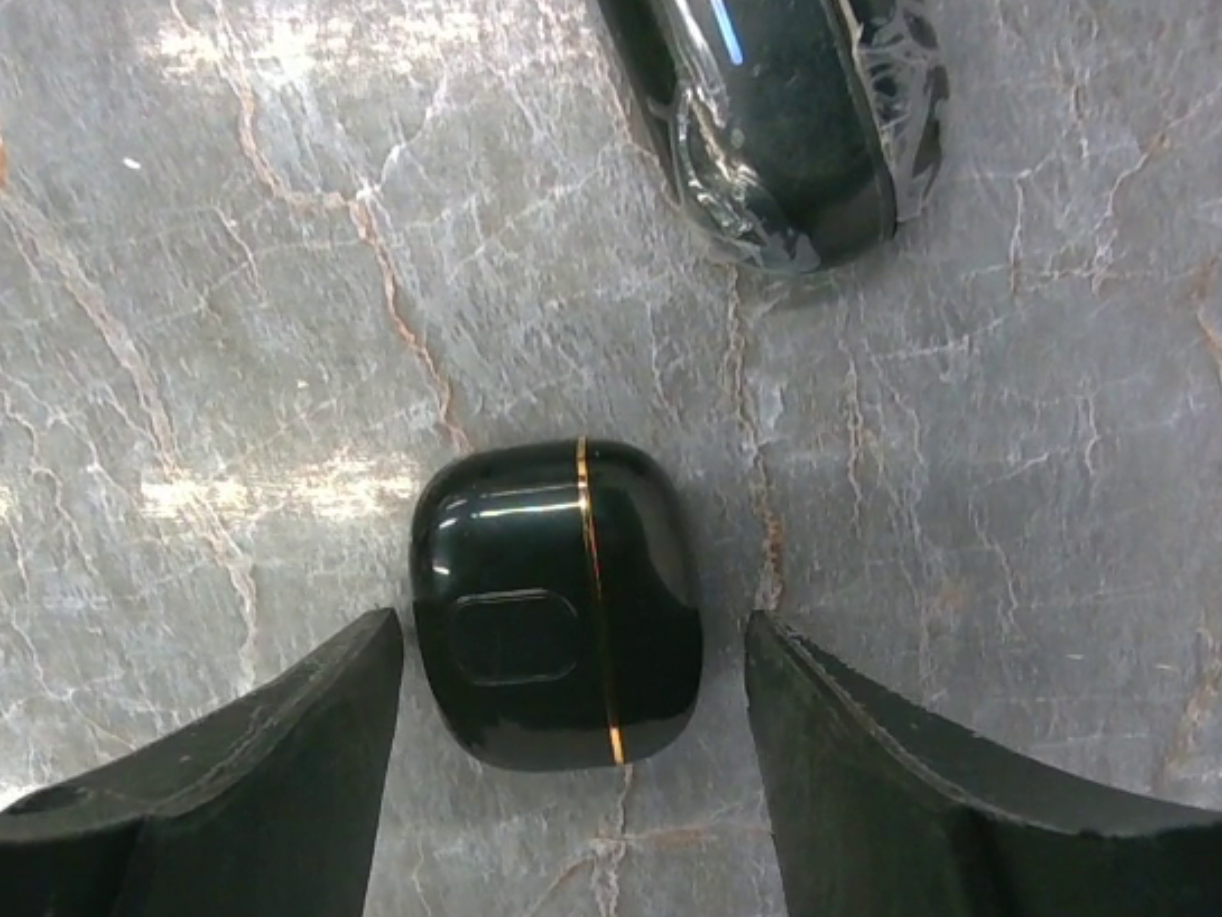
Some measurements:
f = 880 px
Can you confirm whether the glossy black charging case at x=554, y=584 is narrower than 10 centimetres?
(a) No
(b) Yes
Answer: (b)
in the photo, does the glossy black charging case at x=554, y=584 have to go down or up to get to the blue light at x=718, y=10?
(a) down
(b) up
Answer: (b)
